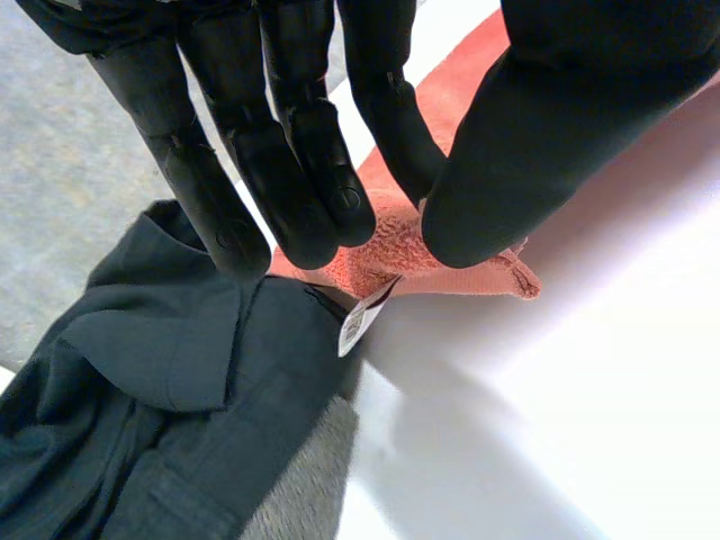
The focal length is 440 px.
depth at the point at (336, 398): 9.9 inches
the point at (405, 360) observed depth: 10.5 inches
the point at (509, 323) depth (from camera): 9.5 inches
